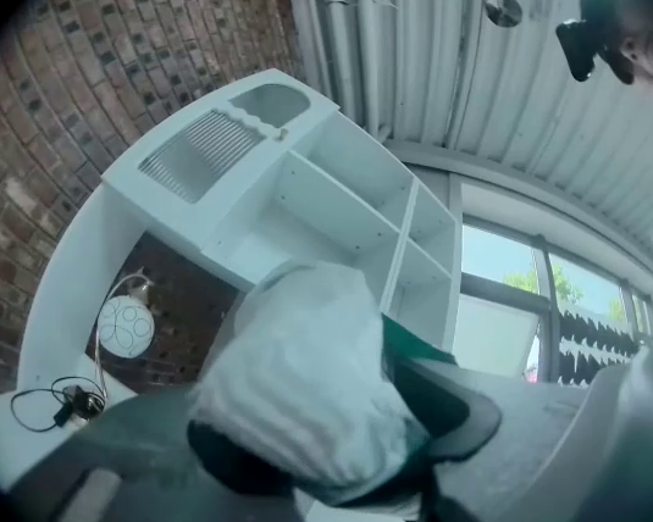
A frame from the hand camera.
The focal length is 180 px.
> Please report the distance between the lens and pixel [306, 179].
19.0 inches, roughly.
> Pixel [186, 266] and pixel [487, 338]: how much farther off is the second one?
10.7 inches behind.
> Does pixel [206, 154] or pixel [341, 93] sit farther from the camera?
pixel [341, 93]
> Need to know if pixel [192, 192] is further from the camera than pixel [376, 267]. Yes or no?
no
> Estimate the true distance between pixel [192, 192] and pixel [487, 338].
roughly 64.8 inches
